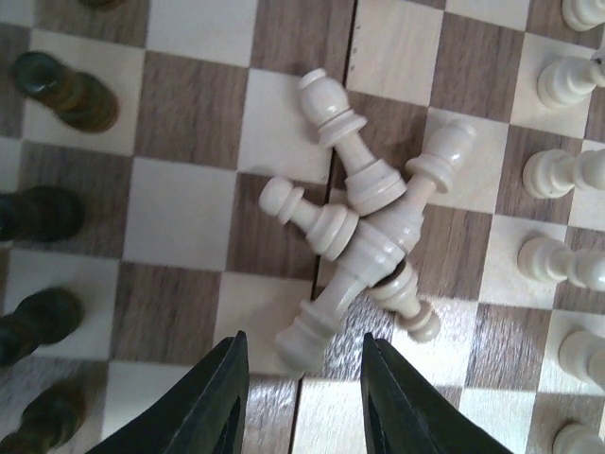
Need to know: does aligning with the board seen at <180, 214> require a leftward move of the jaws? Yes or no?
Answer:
Yes.
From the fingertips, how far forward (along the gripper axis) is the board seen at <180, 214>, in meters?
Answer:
0.028
